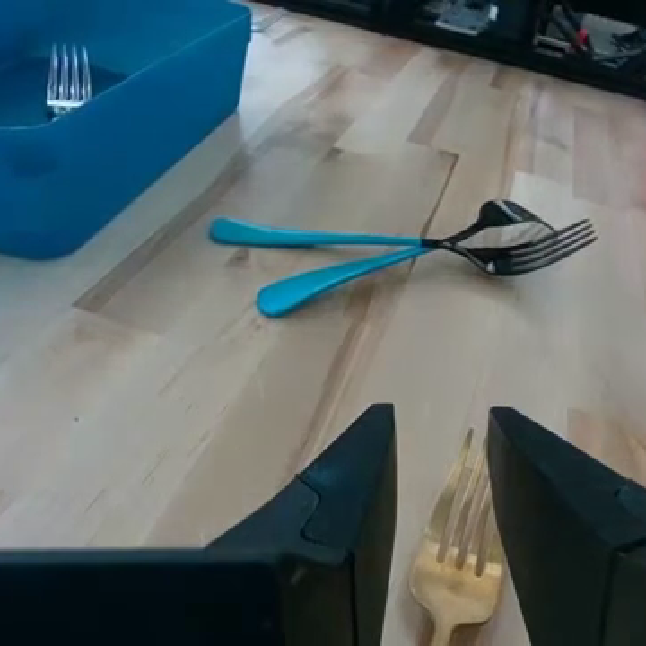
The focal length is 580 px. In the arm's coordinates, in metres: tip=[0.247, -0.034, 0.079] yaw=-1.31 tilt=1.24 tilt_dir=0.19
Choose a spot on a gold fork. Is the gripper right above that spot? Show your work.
Gold fork: at (460, 549)
Where the gripper would land: (363, 639)
Gap right in the picture ≈ 0.031 m
Gap up in the picture ≈ 0.030 m
Picture right, in the arm's axes = (cos(yaw), sin(yaw)) = (cos(-1.31), sin(-1.31)) = (0.258, -0.966)
Picture up, in the arm's axes = (-sin(yaw), cos(yaw)) = (0.966, 0.258)
Move = gap right × picture right + gap up × picture up = 0.031 × (0.258, -0.966) + 0.030 × (0.966, 0.258) = (0.037, -0.022) m
Goal = tip + move = (0.247, -0.034) + (0.037, -0.022) = (0.284, -0.056) m
Length of the move = √(0.037² + (-0.022)²) = 0.043 m
Lined up (within 0.02 m)? 0.043 ≥ 0.02, so no
